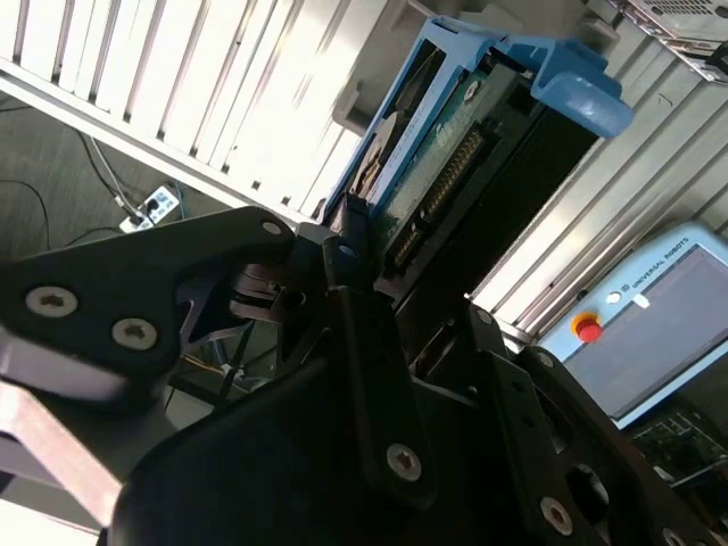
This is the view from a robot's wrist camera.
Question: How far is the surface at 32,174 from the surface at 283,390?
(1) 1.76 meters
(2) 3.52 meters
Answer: (1) 1.76 meters

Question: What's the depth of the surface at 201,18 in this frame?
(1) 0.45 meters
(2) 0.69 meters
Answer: (1) 0.45 meters

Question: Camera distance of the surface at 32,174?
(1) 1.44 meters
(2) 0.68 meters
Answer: (1) 1.44 meters

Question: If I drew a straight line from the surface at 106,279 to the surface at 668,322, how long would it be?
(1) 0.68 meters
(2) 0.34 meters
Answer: (1) 0.68 meters

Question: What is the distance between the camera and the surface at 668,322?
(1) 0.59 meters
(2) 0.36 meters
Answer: (1) 0.59 meters

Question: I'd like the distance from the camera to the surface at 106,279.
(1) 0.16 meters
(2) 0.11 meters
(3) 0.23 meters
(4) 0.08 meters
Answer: (4) 0.08 meters

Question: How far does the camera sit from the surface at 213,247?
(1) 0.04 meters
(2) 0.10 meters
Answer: (2) 0.10 meters

